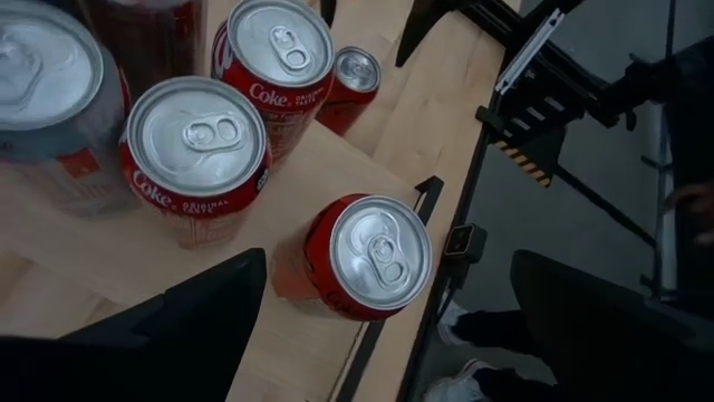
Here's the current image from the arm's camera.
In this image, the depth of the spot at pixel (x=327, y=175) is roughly 30.6cm.
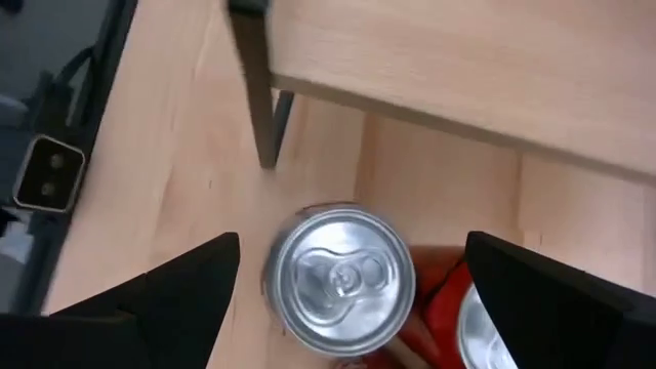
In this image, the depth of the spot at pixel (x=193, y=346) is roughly 7.7cm.
